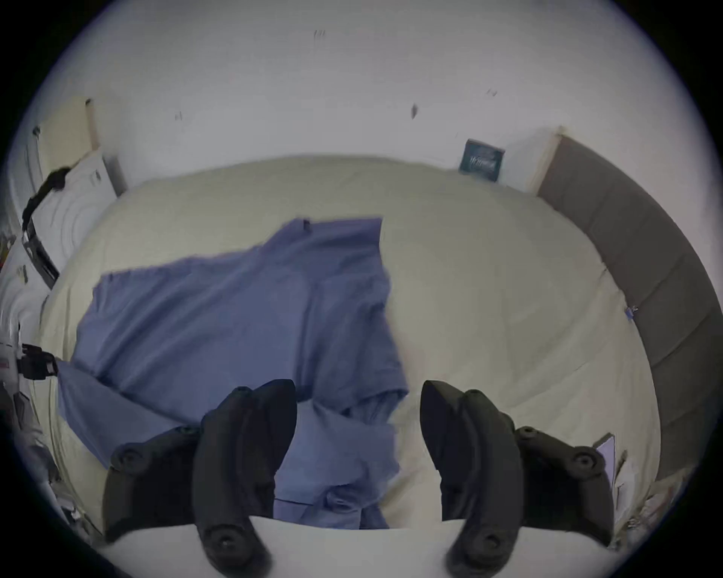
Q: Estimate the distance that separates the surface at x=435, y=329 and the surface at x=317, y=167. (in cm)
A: 56.2cm
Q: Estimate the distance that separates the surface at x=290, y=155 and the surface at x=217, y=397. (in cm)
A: 78.3cm
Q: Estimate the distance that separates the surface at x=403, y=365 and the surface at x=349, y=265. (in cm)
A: 13.9cm
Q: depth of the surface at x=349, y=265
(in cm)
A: It's about 27.2cm away.
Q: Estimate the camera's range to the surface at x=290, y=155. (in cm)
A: The camera is 65.9cm from the surface at x=290, y=155.
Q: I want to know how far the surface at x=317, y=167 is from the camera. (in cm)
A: Approximately 56.0cm.
